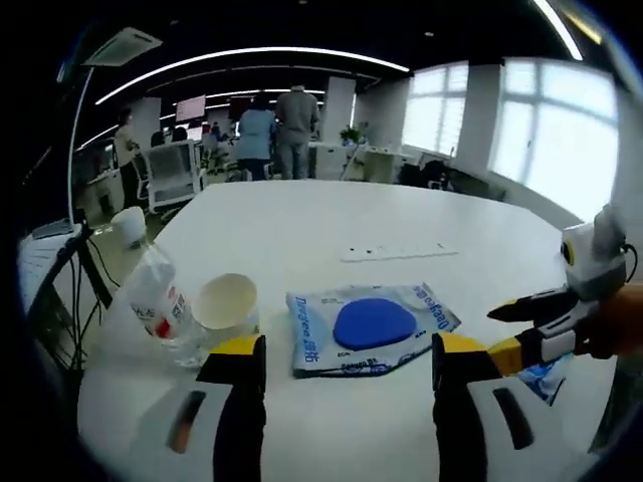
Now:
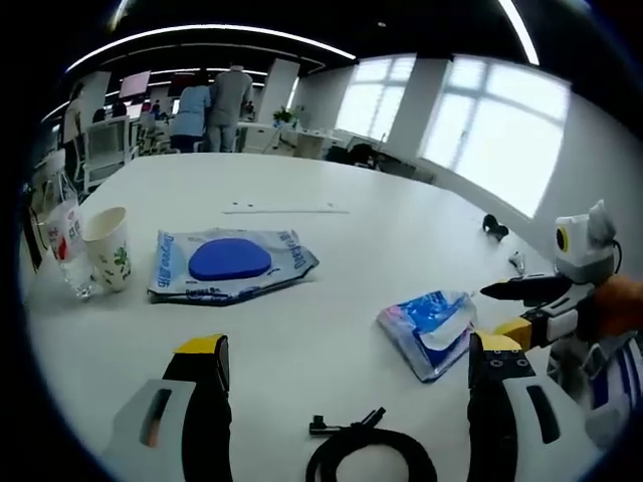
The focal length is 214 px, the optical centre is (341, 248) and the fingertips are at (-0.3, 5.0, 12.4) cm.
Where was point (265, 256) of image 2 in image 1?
[409, 317]
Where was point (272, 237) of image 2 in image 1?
[409, 294]
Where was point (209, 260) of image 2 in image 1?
[355, 327]
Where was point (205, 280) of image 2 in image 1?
[356, 350]
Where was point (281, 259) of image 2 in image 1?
[425, 320]
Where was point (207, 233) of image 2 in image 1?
[341, 292]
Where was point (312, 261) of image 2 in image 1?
[454, 321]
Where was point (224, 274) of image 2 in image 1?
[376, 343]
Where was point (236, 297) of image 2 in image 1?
[395, 365]
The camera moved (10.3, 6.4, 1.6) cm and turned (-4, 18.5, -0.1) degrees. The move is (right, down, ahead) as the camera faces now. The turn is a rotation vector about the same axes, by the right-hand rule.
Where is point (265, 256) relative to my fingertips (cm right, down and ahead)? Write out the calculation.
Same point in image 1: (409, 317)
Lens distortion: too large to triangulate
Depth by eye ~ 27.4 cm
Right of the camera ~ -10.2 cm
Down from the camera ~ 1.1 cm
Offset = (right, down, depth) - fingertips = (-10.2, 1.1, 27.4) - (-0.3, 5.0, 12.4) = (-9.9, -3.9, 15.0) cm
Would the fingertips close on that exact spot? no
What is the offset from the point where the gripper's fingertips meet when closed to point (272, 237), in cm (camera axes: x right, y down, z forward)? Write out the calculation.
Same point in image 1: (409, 294)
Lens distortion: too large to triangulate
Depth by eye ~ 31.3 cm
Right of the camera ~ -10.5 cm
Down from the camera ~ -1.6 cm
Offset = (right, down, depth) - fingertips = (-10.5, -1.6, 31.3) - (-0.3, 5.0, 12.4) = (-10.2, -6.6, 18.9) cm
Would the fingertips close on that exact spot? no
